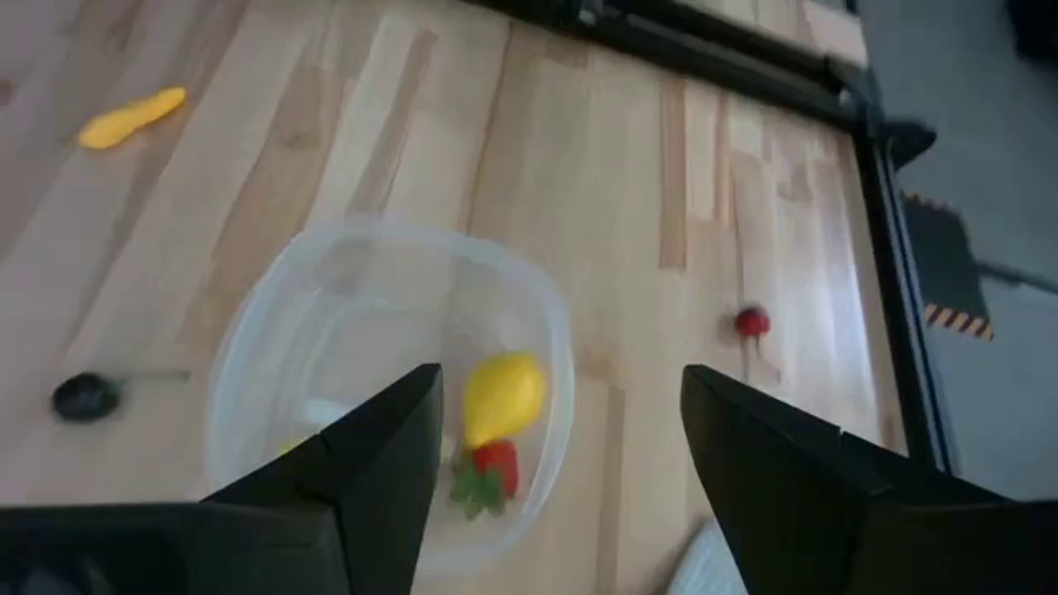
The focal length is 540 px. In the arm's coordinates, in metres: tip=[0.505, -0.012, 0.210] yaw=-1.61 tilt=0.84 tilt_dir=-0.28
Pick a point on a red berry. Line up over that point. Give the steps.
Red berry: at (498, 455)
Where the gripper would land: (440, 495)
Gap right in the picture ≈ 0.027 m
Gap up in the picture ≈ 0.018 m
Picture right, in the arm's axes = (cos(yaw), sin(yaw)) = (cos(-1.61), sin(-1.61)) = (-0.039, -0.999)
Picture up, in the arm's axes = (-sin(yaw), cos(yaw)) = (0.999, -0.039)
Move = gap right * picture right + gap up * picture up = 0.027 * (-0.039, -0.999) + 0.018 * (0.999, -0.039) = (0.017, -0.028) m
New position = tip + move = (0.505, -0.012) + (0.017, -0.028) = (0.522, -0.040) m
Distance to move = sqrt(0.017^2 + (-0.028)^2) = 0.033 m
Lined up before moving (within 0.02 m)? 0.033 >= 0.02, so no
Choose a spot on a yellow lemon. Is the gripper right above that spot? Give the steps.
Yellow lemon: at (505, 382)
Where the gripper would land: (440, 495)
Gap right in the picture ≈ 0.026 m
Gap up in the picture ≈ 0.053 m
Picture right, in the arm's axes = (cos(yaw), sin(yaw)) = (cos(-1.61), sin(-1.61)) = (-0.039, -0.999)
Picture up, in the arm's axes = (-sin(yaw), cos(yaw)) = (0.999, -0.039)
Move = gap right * picture right + gap up * picture up = 0.026 * (-0.039, -0.999) + 0.053 * (0.999, -0.039) = (0.052, -0.028) m
New position = tip + move = (0.505, -0.012) + (0.052, -0.028) = (0.557, -0.040) m
Distance to move = sqrt(0.052^2 + (-0.028)^2) = 0.059 m
Lined up (within 0.02 m)? 0.059 >= 0.02, so no
